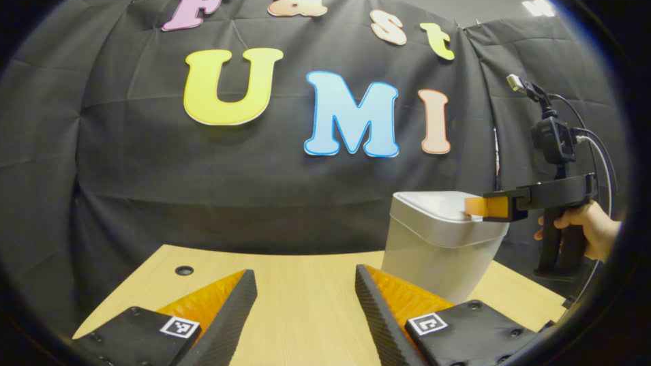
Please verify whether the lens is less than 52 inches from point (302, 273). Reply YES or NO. YES
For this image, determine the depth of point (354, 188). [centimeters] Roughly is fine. ~76 centimeters
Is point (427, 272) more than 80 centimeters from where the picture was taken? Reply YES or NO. NO
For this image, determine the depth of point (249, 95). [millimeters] ~628 millimeters
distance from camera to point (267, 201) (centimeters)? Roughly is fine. ~71 centimeters
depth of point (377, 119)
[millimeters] ~752 millimeters
